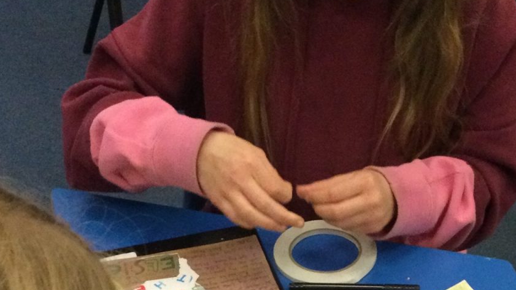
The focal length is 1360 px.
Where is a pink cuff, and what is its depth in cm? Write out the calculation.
Position in the image: (149, 144)
Edges: (90, 139), (231, 134)
Span in pixels = √((231 − 90)² + (139 − 134)²) = 141 px
Physical span ≈ 16.4 cm
Depth = focal length × physical span ÷ span in pixels = 1360 × 16.4 ÷ 141 = 158.2 cm
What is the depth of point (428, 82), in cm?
164.3
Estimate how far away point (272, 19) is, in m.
1.641
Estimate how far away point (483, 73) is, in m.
1.673
